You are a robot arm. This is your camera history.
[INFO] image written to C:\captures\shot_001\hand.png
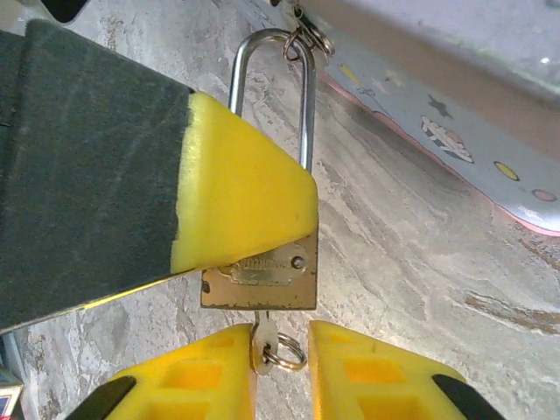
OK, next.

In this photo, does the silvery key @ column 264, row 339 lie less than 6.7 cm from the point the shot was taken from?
No.
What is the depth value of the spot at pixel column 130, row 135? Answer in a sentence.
In this image, the depth of the spot at pixel column 130, row 135 is roughly 6.3 cm.
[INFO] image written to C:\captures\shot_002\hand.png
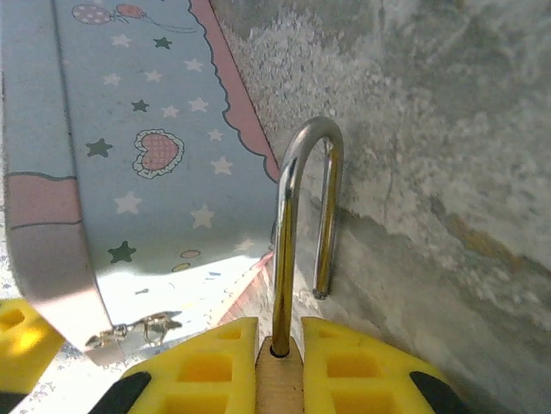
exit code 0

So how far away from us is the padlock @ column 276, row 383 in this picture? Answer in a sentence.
The camera is separated from the padlock @ column 276, row 383 by 7.1 cm.
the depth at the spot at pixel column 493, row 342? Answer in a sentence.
Measured from the camera, the spot at pixel column 493, row 342 is 5.4 cm away.
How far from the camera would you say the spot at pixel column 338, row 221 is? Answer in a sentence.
The spot at pixel column 338, row 221 sits 8.7 cm from the camera.
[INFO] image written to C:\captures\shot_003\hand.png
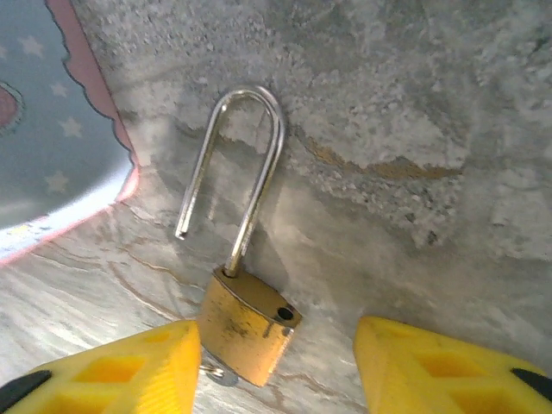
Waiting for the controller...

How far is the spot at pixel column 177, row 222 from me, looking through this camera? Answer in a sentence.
From the lens, the spot at pixel column 177, row 222 is about 11.7 cm away.
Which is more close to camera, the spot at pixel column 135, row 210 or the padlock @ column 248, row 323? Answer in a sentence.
From the camera's viewpoint, the closer of the spot at pixel column 135, row 210 and the padlock @ column 248, row 323 is the padlock @ column 248, row 323.
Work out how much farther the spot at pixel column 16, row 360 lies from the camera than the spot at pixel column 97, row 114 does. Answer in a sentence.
The range offset of the spot at pixel column 16, row 360 beyond the spot at pixel column 97, row 114 is 11.2 cm.
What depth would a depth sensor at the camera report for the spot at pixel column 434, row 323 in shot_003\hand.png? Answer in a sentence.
From the look of it, the spot at pixel column 434, row 323 in shot_003\hand.png is 8.3 cm from the camera.
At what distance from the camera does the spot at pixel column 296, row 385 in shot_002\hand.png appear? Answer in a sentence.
The z-distance from the camera to the spot at pixel column 296, row 385 in shot_002\hand.png is 7.1 cm.
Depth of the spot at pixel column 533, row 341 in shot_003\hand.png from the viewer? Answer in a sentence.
The spot at pixel column 533, row 341 in shot_003\hand.png sits 7.4 cm from the camera.
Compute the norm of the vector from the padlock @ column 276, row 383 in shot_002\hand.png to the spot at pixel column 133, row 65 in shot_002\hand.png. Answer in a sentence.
The 3D distance between the padlock @ column 276, row 383 in shot_002\hand.png and the spot at pixel column 133, row 65 in shot_002\hand.png comes to 10.9 cm.
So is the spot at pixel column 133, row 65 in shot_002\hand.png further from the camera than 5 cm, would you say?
Yes.
